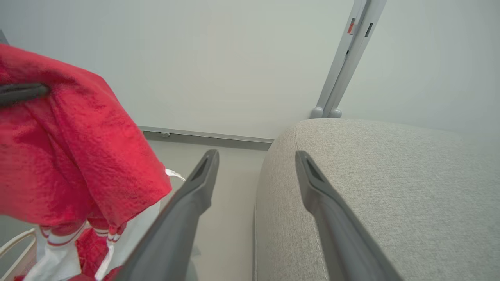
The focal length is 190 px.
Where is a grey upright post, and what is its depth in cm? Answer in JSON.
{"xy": [344, 70], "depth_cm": 58.8}
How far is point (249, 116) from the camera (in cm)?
68.4
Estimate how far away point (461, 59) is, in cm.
55.1
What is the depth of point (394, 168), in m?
0.264
